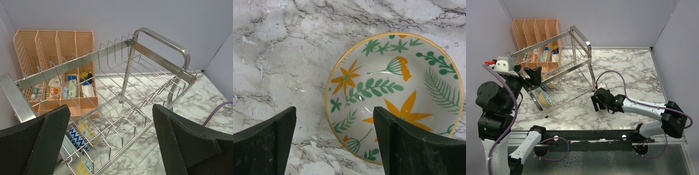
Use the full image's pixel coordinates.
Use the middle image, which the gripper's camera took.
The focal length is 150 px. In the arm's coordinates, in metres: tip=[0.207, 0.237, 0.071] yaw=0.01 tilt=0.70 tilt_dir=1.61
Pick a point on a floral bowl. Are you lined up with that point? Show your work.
Floral bowl: at (395, 97)
Where the gripper would land if lowered vertically: (336, 96)
Offset right in the picture ≈ 0.072 m
Offset up in the picture ≈ 0.003 m
Picture right, in the arm's axes = (cos(yaw), sin(yaw)) = (cos(0.01), sin(0.01)) = (1.000, 0.010)
Picture up, in the arm's axes = (-sin(yaw), cos(yaw)) = (-0.010, 1.000)
Move = offset right × picture right + offset up × picture up = 0.072 × (1.000, 0.010) + 0.003 × (-0.010, 1.000) = (0.072, 0.004) m
Goal = tip + move = (0.207, 0.237) + (0.072, 0.004) = (0.279, 0.241) m
Length of the move = √(0.072² + 0.004²) = 0.072 m
Lined up (within 0.02 m)? 0.072 ≥ 0.02, so no
